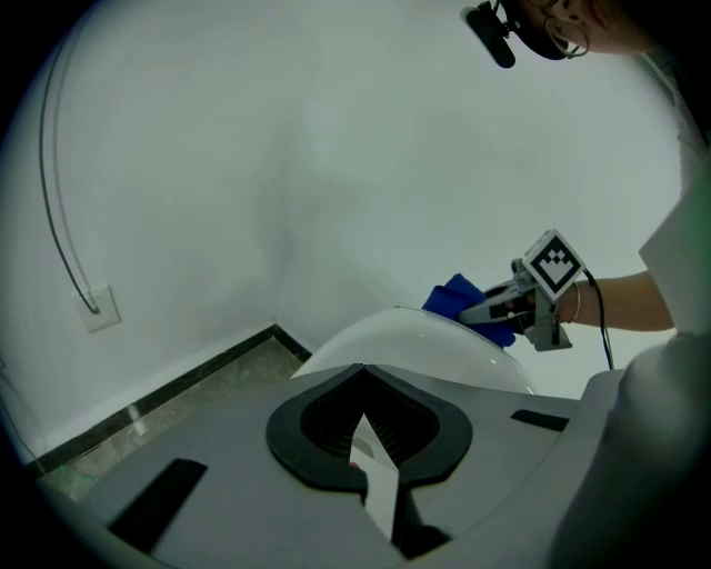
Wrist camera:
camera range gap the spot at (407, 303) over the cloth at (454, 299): 247 mm
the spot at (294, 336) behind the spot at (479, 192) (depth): 362 mm
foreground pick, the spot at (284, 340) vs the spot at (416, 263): The spot at (416, 263)
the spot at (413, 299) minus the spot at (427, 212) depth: 70 mm
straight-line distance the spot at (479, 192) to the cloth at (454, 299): 315 mm
